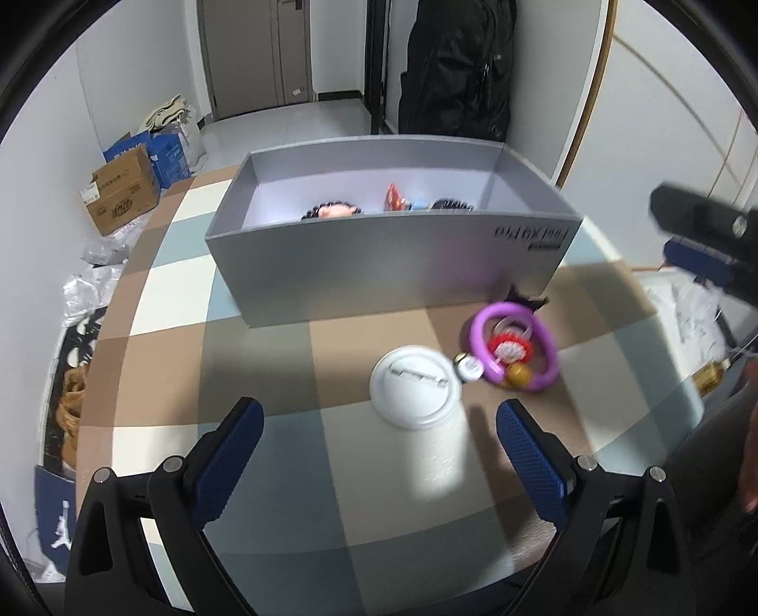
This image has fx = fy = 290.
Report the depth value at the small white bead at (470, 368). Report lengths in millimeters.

It's 129 mm away.

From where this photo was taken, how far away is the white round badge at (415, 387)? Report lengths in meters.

0.132 m.

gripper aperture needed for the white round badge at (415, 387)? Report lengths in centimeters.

That'd be about 4.2 cm.

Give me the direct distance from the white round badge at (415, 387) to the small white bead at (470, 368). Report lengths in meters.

Somewhere around 0.027 m.

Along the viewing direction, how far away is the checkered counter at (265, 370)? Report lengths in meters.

The camera is 0.136 m from the checkered counter at (265, 370).

